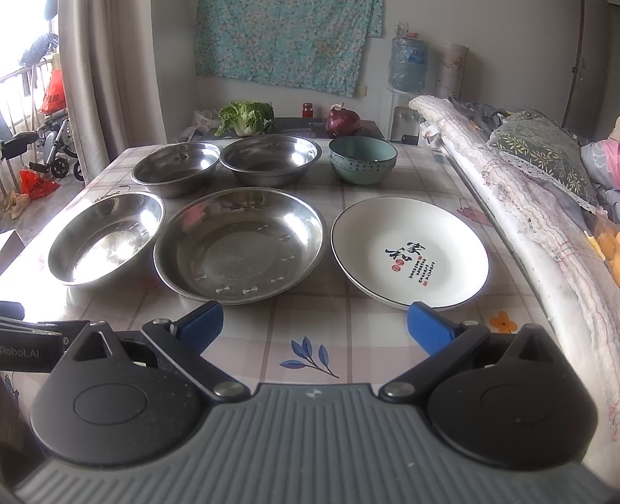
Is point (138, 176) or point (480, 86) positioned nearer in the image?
point (138, 176)

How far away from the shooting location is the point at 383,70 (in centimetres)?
185.9

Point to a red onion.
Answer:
(343, 121)

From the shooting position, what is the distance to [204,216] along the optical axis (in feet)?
1.180

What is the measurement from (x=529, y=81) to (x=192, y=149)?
2.517m

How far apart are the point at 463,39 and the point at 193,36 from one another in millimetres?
2021

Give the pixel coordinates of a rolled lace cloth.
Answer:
[515, 217]

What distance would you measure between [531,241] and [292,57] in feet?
6.700

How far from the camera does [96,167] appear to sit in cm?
133.3

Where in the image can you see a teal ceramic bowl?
(362,160)

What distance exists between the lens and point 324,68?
1.870m

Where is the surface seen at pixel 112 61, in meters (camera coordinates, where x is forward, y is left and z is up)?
(1.141, 1.168, 1.015)

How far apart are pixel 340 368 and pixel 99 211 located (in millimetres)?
405

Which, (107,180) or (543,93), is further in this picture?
(543,93)

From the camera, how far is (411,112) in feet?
5.986

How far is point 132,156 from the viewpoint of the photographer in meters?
0.590

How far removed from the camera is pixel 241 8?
1559 millimetres

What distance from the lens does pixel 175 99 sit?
167.4 cm

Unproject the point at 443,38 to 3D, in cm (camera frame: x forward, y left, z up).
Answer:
(157.7, -93.5, 142.8)

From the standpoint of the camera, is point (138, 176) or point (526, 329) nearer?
point (526, 329)
